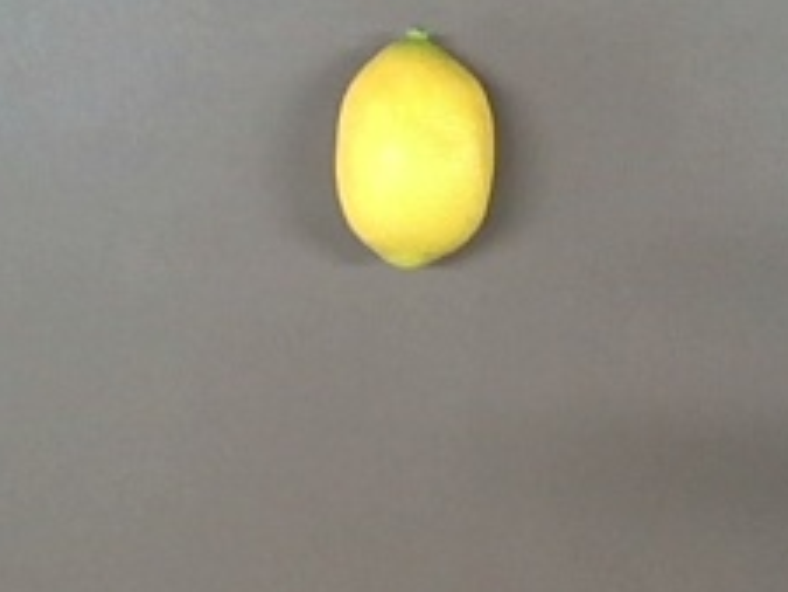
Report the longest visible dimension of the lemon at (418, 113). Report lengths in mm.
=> 92 mm
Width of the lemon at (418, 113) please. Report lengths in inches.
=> 2.3 in
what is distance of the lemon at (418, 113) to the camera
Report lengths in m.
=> 0.510 m
